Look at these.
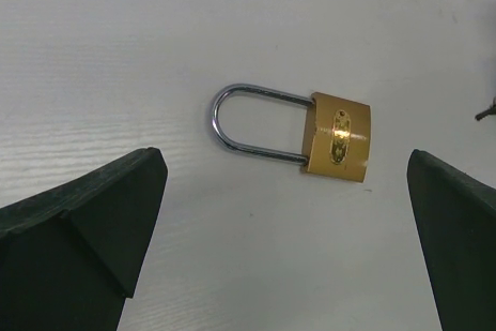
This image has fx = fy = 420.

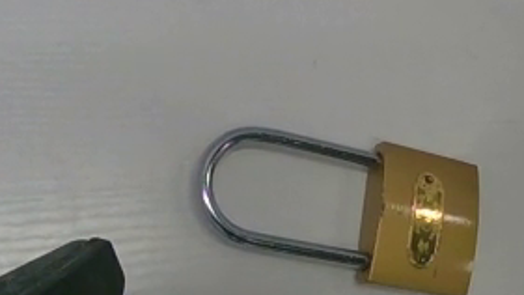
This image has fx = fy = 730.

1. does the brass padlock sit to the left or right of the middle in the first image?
right
